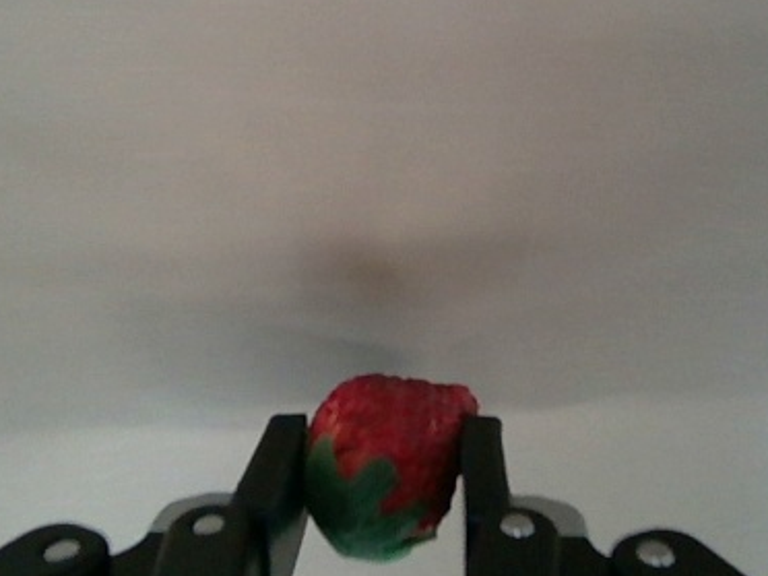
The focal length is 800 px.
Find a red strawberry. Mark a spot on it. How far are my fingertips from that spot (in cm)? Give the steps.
Where the fingertips would meet: at (388, 463), depth ≈ 16.4 cm
Red strawberry: at (382, 438), depth ≈ 14.1 cm
Ahead = object depth − fingertip depth = 14.1 − 16.4 = -2.3 cm
Right of the fingertips ≈ 0.1 cm
Down from the fingertips ≈ -1.3 cm
Total distance = √(ahead² + right² + down²) = √((-2.3)² + 0.1² + (-1.3)²) = 2.6 cm
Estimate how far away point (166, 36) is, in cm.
13.8
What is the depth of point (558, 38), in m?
0.14
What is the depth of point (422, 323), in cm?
17.6
